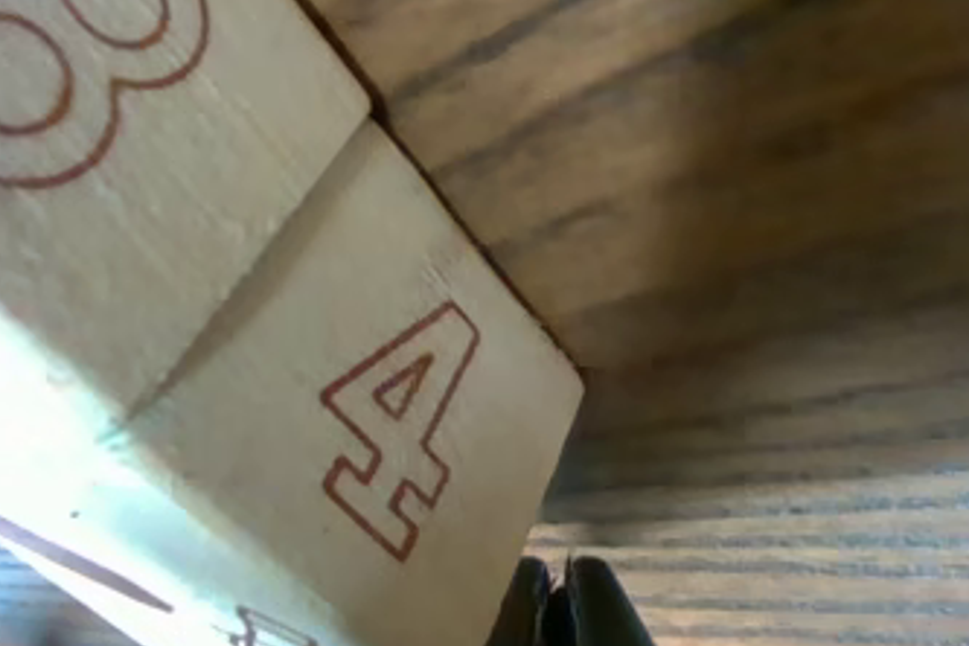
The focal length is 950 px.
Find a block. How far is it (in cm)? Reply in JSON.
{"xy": [289, 525], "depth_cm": 5.7}
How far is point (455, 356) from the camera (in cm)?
7.0
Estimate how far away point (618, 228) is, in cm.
6.9
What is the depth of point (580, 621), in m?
0.077
